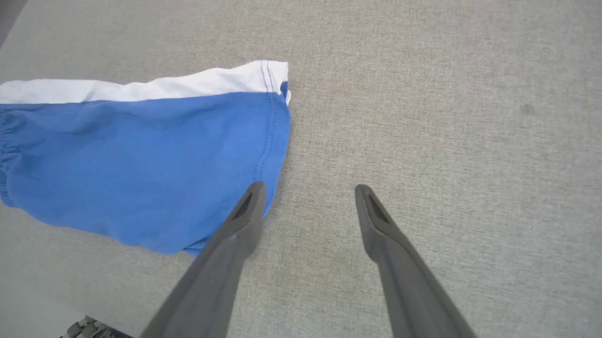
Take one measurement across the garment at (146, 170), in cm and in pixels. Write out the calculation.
Actual span ≈ 14.6 cm
Endpoints: (140, 83), (153, 251)
Span in the image = sqrt((153 - 140)^2 + (251 - 83)^2) = 169 px
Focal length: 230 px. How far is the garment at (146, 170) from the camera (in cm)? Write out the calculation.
Depth = focal length * actual span / span in the image = 230 * 14.6 / 169 = 19.9 cm
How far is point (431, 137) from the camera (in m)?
0.165
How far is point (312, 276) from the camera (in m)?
0.166
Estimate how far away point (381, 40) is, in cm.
19.0
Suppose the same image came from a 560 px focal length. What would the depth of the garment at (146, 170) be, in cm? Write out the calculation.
Depth = focal length * actual span / span in the image = 560 * 14.6 / 169 = 48.4 cm
